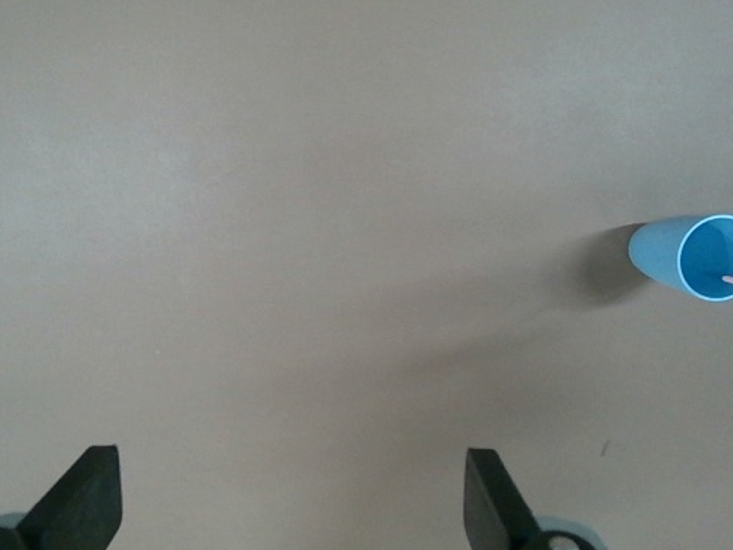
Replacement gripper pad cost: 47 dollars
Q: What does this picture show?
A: A blue cup sits at the right edge of a plain greyish surface, with two dark gripper fingers visible along the bottom.
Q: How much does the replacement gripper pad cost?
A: 47 dollars
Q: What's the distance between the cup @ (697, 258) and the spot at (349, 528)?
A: 468 mm.
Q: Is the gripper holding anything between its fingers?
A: No, the space between the fingers is empty.
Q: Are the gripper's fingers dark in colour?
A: Yes, they are.
